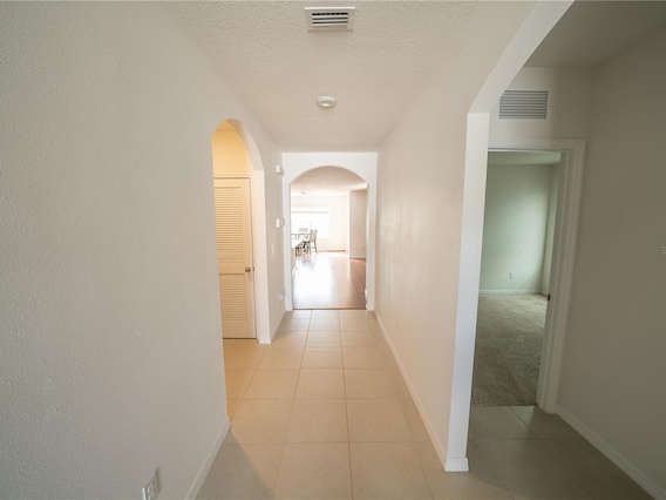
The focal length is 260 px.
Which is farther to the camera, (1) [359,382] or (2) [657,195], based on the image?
(1) [359,382]

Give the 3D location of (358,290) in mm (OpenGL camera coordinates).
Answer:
(519, -862, -5477)

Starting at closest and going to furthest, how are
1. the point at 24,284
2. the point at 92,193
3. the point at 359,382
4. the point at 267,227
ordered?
the point at 24,284
the point at 92,193
the point at 359,382
the point at 267,227

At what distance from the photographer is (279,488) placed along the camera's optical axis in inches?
57.4

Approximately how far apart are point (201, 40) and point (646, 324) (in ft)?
9.61

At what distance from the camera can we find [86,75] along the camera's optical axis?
2.47 ft

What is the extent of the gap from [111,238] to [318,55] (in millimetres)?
1470

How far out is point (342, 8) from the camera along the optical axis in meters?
1.19

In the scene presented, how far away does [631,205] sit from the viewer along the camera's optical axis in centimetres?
156

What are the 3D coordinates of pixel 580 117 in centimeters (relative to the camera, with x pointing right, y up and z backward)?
(170, 91, -180)

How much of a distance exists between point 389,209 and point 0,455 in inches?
121

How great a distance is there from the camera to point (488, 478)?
1.54m

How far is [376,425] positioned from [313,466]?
55cm

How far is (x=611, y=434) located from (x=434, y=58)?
2.59 m

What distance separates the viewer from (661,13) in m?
1.32

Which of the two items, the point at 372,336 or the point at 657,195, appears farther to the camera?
the point at 372,336

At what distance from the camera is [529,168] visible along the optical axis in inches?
201

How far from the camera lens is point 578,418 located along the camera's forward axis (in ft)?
6.16

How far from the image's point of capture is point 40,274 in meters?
0.64

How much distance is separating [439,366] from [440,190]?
114 cm

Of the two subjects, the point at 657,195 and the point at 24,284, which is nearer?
the point at 24,284

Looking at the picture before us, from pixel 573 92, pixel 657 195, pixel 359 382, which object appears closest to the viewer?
pixel 657 195

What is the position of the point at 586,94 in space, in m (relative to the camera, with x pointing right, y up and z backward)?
(1.71, 1.05, -1.78)
